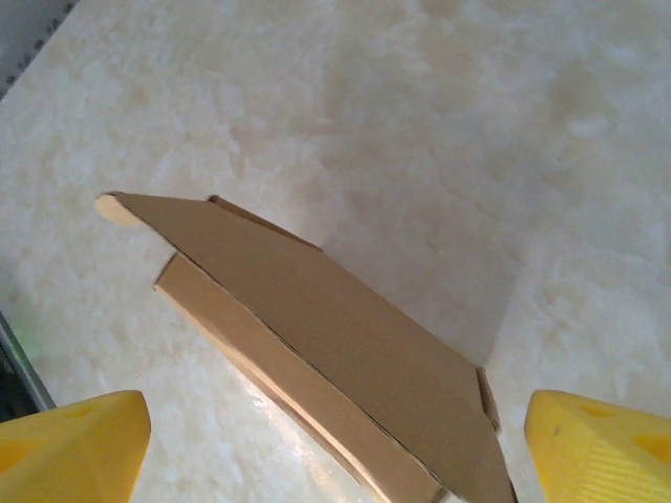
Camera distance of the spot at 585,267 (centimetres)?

Roughly 27.5 cm.

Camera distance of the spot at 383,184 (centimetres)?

Roughly 32.6 cm.

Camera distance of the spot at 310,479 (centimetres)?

Roughly 30.9 cm.

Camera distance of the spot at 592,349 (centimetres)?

Roughly 26.7 cm.

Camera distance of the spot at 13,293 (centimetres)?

Roughly 42.7 cm.

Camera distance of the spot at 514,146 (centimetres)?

Roughly 30.0 cm.

